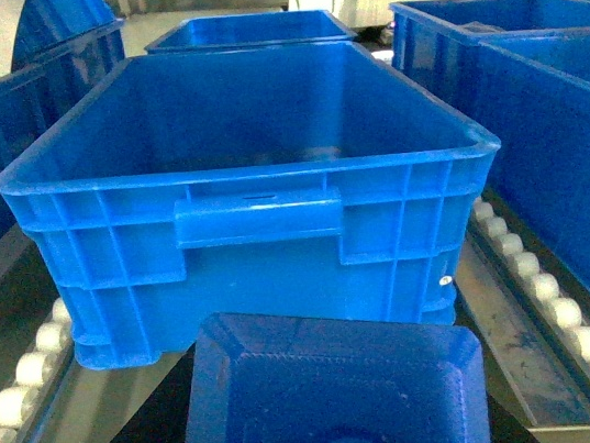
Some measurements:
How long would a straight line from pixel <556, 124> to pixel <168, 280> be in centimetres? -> 40.1
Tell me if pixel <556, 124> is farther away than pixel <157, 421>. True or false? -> True.
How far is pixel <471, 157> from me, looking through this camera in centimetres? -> 28.2
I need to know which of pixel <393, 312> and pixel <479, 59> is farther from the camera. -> pixel <479, 59>
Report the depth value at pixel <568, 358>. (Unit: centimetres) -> 36.8
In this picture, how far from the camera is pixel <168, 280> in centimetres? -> 29.7
